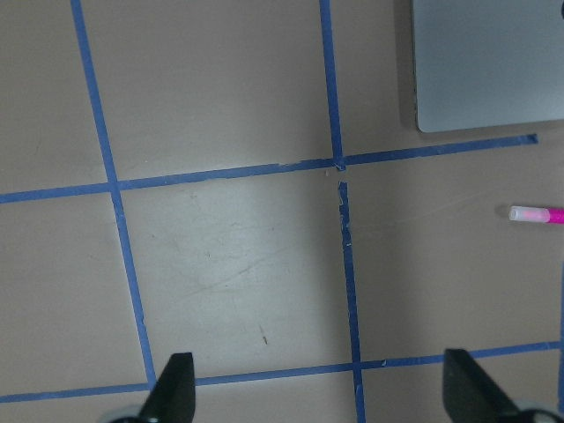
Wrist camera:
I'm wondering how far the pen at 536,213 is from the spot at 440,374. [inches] 8.4 in.
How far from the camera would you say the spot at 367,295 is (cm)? 46.1 cm.
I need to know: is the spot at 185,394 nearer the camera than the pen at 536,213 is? Yep.
